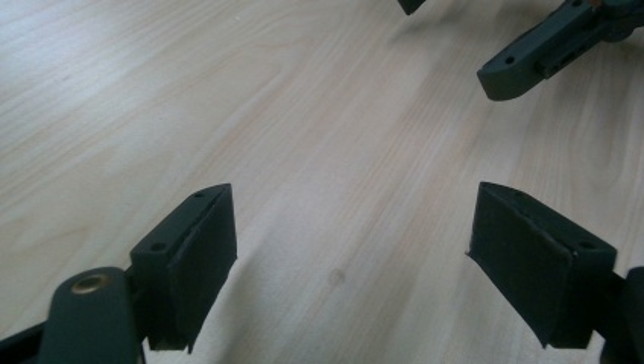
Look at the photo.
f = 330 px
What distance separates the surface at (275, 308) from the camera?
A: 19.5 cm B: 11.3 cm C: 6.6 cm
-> B
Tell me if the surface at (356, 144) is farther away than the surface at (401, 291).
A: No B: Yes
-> B
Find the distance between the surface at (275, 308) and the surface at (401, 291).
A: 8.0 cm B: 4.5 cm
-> B
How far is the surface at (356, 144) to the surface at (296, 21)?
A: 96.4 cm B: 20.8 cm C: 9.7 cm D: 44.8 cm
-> C
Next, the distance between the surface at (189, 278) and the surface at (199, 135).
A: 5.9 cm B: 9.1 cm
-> B
